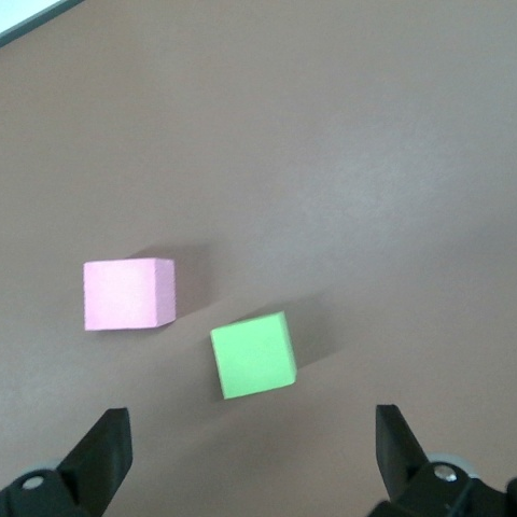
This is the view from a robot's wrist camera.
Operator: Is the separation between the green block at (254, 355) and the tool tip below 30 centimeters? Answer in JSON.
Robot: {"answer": true}
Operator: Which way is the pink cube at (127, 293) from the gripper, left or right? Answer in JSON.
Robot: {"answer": "left"}
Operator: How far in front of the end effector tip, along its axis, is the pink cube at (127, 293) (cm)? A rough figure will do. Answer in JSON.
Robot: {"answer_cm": 19}
